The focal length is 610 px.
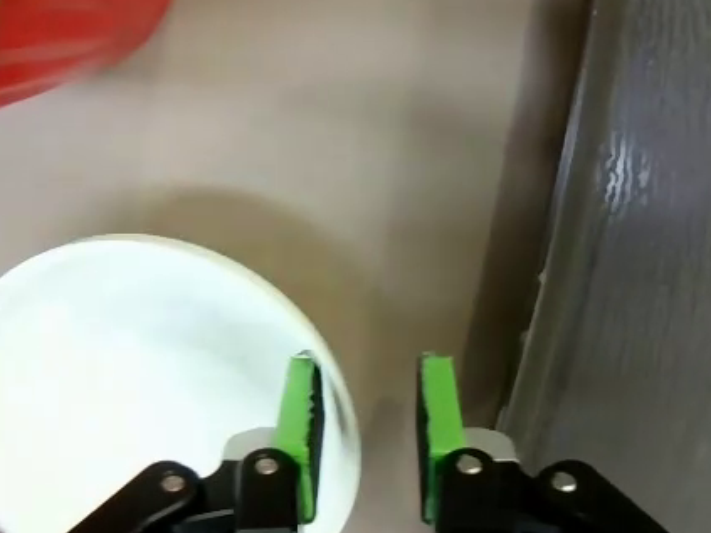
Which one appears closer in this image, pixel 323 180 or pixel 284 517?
pixel 284 517

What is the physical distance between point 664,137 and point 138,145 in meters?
0.156

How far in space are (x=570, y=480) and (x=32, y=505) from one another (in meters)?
0.157

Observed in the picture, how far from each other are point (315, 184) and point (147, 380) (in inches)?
3.12

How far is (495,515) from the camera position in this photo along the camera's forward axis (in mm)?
91

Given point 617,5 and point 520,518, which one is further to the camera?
point 617,5

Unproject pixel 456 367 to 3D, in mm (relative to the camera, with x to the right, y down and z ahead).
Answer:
(31, 31, 186)

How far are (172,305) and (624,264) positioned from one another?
132mm

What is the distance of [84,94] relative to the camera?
171 mm

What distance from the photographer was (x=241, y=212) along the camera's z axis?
17.7 centimetres

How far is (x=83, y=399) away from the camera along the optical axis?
176 millimetres

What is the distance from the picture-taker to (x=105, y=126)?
17.3cm

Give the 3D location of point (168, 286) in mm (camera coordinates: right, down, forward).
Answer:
(-51, 6, 161)

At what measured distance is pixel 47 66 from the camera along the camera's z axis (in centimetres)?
10.7

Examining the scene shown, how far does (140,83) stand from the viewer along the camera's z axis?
0.553 feet

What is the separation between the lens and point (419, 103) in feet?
0.537

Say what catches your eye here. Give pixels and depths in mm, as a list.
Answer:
- small round white bowl [121, 401]: 180 mm
